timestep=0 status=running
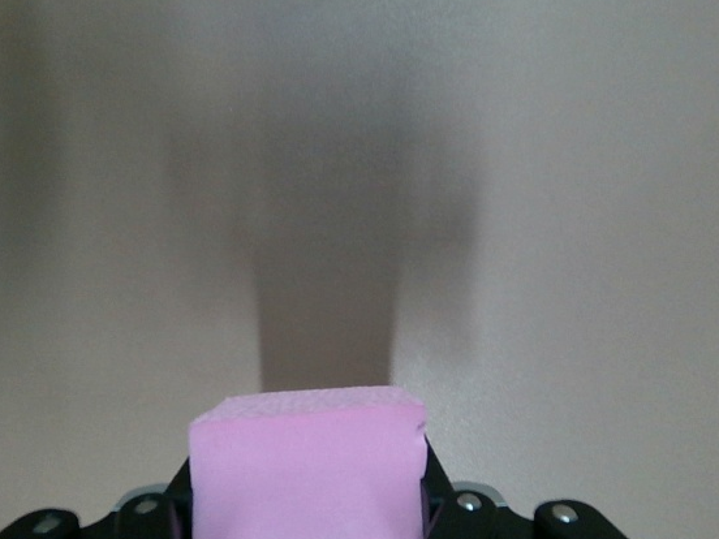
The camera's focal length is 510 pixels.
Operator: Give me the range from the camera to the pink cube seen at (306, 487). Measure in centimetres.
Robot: 11.5 centimetres
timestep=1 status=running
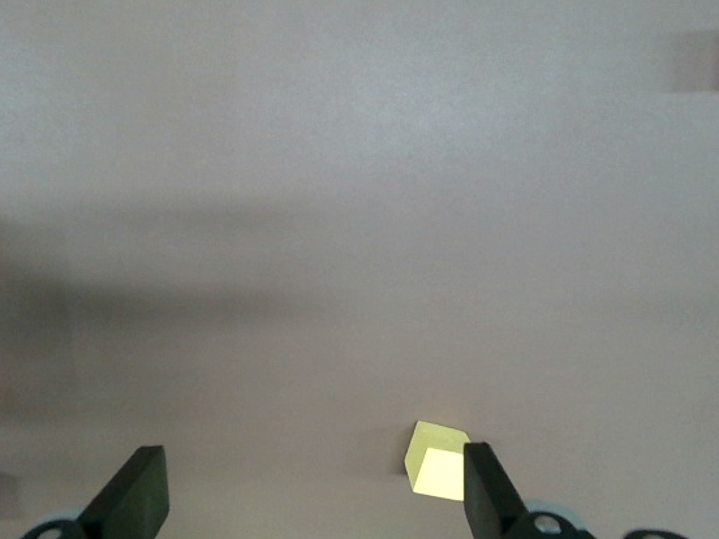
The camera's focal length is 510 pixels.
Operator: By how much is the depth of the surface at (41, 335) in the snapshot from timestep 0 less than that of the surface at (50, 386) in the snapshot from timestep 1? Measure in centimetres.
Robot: 32.1 centimetres
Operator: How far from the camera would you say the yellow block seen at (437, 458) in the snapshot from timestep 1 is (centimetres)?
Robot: 56.5 centimetres
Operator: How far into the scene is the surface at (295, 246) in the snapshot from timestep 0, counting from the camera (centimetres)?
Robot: 24.1 centimetres
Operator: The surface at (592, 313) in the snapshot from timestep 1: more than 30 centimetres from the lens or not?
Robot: yes
